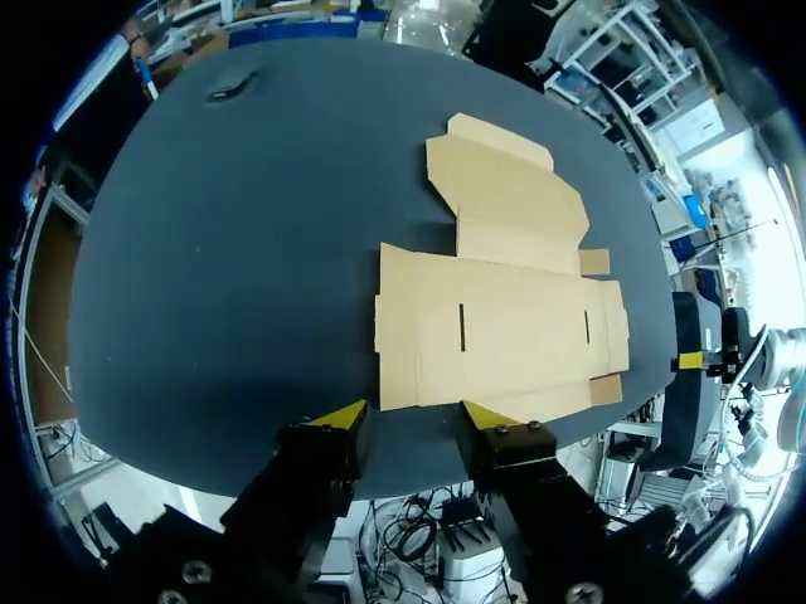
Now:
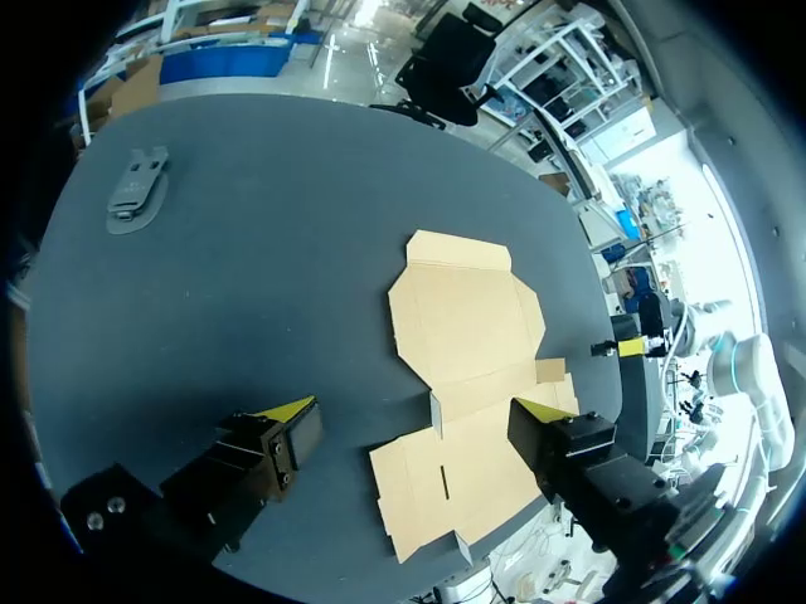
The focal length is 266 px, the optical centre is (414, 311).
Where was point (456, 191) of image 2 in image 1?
[501, 106]
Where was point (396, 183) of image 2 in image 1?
[444, 90]
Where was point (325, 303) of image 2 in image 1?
[372, 143]
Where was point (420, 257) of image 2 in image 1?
[460, 133]
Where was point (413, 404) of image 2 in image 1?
[439, 230]
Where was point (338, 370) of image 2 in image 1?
[372, 184]
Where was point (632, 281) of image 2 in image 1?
[700, 284]
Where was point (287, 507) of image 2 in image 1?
[282, 293]
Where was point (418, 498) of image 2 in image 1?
[427, 332]
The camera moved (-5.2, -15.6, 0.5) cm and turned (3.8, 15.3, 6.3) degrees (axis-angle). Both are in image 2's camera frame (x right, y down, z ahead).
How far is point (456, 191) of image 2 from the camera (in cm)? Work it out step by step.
Match in image 1: (501, 106)
Lens distortion: too large to triangulate
Estimated depth ≈ 38.4 cm
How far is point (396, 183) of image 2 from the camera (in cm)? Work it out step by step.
Match in image 1: (444, 90)
Lens distortion: too large to triangulate
Estimated depth ≈ 32.4 cm
